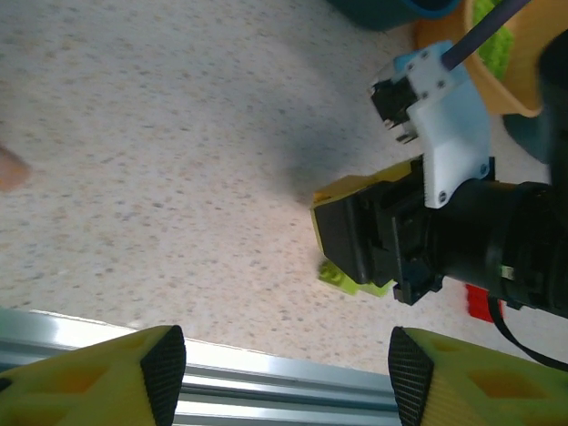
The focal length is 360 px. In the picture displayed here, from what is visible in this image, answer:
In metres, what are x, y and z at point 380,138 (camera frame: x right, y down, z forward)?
(0.093, -0.071, 0.342)

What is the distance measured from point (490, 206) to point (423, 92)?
0.204 feet

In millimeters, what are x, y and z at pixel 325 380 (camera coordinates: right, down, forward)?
(39, 157, 330)

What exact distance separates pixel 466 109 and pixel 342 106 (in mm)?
151

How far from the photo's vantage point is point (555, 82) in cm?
9.6

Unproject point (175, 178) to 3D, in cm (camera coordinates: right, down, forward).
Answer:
(-7.7, -2.4, 24.9)

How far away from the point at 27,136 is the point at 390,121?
0.208 metres

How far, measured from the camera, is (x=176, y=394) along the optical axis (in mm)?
88

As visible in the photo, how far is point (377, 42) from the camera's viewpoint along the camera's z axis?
333mm

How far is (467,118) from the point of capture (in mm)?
178

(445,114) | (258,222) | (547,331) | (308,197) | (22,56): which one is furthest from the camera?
(547,331)

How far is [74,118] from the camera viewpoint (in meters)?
0.217

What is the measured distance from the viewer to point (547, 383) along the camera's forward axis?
0.062m

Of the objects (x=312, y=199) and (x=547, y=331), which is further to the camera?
(x=547, y=331)

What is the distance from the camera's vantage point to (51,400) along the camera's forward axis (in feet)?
0.186

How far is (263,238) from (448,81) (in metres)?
0.171

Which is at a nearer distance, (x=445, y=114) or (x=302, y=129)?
(x=445, y=114)

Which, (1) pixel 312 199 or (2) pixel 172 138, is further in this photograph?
(1) pixel 312 199

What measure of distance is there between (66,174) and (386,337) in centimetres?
31.9

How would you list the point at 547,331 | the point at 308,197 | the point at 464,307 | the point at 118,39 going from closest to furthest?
1. the point at 118,39
2. the point at 308,197
3. the point at 464,307
4. the point at 547,331

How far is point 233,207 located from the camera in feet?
0.892

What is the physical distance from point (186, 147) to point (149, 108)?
0.035m

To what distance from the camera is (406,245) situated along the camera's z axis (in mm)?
184
